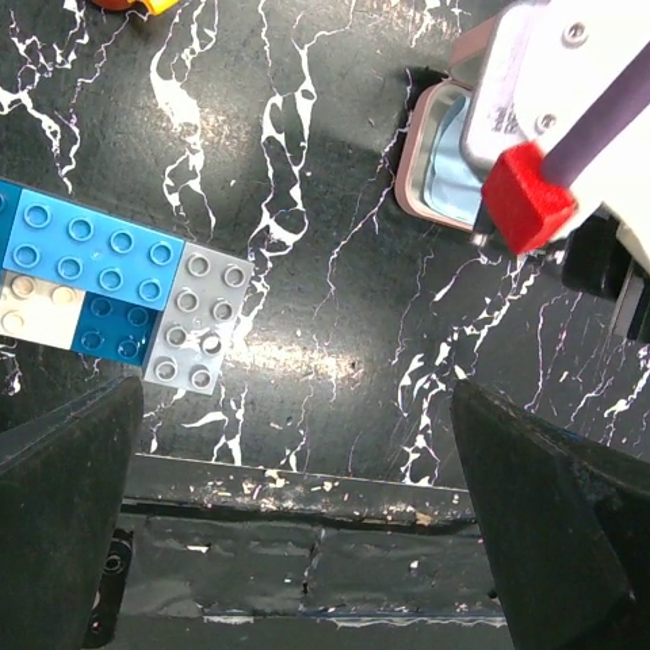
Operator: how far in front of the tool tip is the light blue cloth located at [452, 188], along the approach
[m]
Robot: 0.157 meters
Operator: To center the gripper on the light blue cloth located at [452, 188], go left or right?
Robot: right
